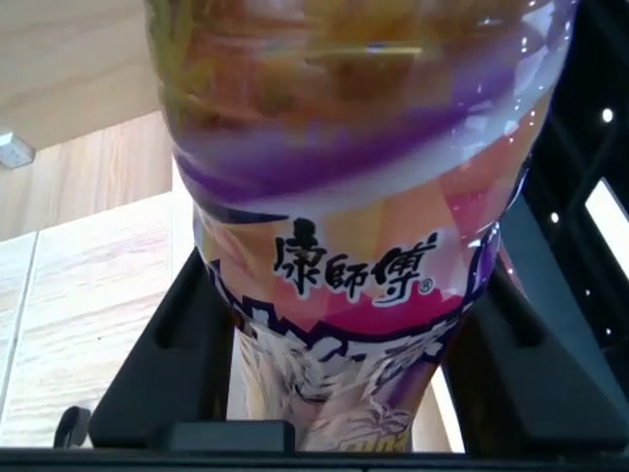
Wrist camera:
Q: depth of point [58, 296] relative to point [340, 325], how much more
(Unit: millimetres) A rough figure will do.
A: 234
Q: Point [5, 220] closer than 400 mm to the lens?
A: no
Q: Is it the case that point [190, 296] is closer to the camera than point [21, 405]?
A: yes
Q: Tell me how far into the scene point [38, 294] sits, measured from the camera. (Unit: millimetres) A rough figure will do.
A: 315
Q: What is the true 3D distance from point [58, 296] to point [5, 220]? (Unit: millimetres) A rough figure will do.
A: 969
Q: What is the depth value of point [165, 331]? (Unit: millimetres) A rough figure will do.
A: 85
Q: Point [165, 331] and point [38, 294]: distance? (Unit: millimetres) A rough figure will do.
A: 292
